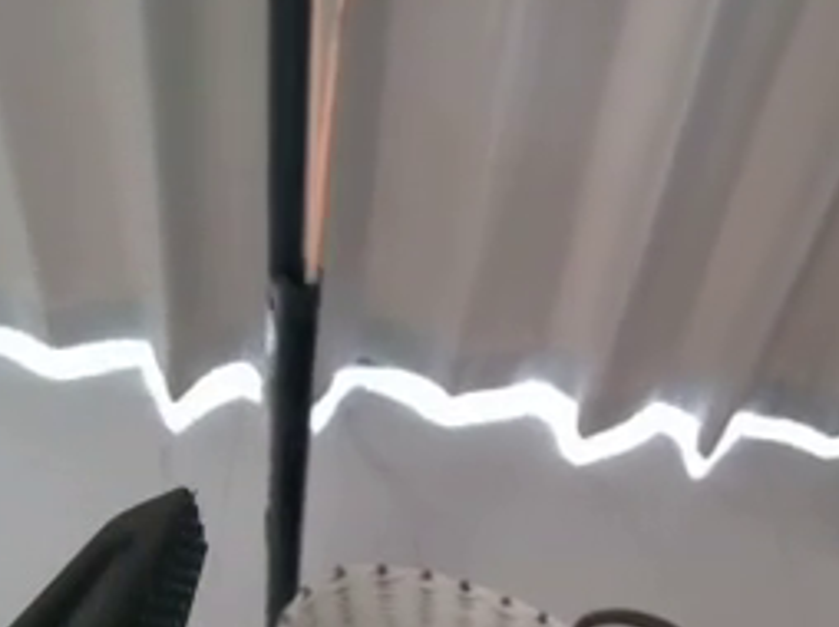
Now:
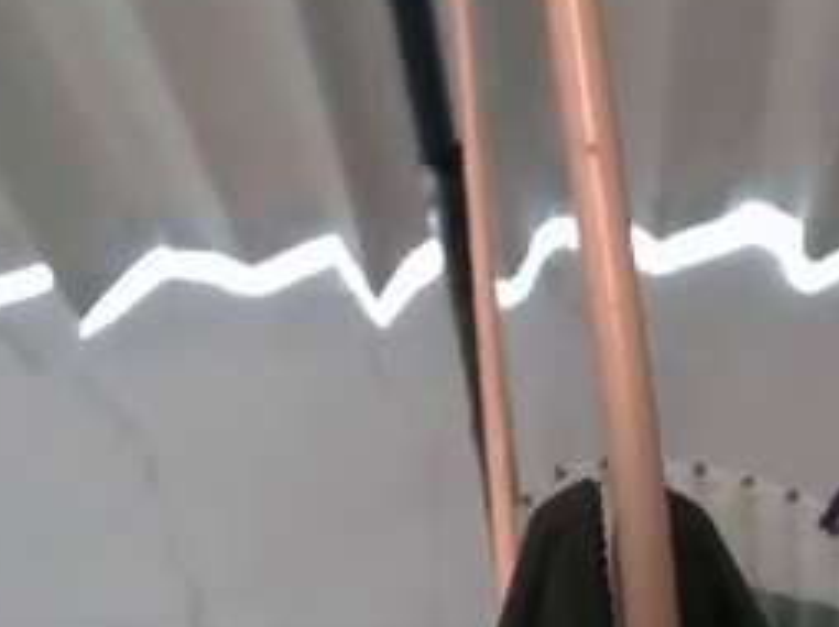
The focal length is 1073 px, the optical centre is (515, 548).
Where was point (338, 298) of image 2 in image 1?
[136, 398]
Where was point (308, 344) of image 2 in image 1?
[97, 436]
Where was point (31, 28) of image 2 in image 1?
out of view
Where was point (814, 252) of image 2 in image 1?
[584, 430]
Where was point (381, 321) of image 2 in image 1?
[175, 427]
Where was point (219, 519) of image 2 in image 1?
out of view
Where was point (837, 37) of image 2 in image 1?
[624, 255]
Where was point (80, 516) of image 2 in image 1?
out of view
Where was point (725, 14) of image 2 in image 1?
[534, 216]
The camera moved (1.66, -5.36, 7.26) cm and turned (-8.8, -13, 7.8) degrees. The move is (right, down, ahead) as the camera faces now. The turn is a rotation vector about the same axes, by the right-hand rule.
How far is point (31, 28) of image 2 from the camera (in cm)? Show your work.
Match in image 1: out of view, so can't triangulate
Estimated depth ≈ 117.9 cm
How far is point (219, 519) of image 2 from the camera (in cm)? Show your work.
Match in image 1: out of view, so can't triangulate
Estimated depth ≈ 130.7 cm
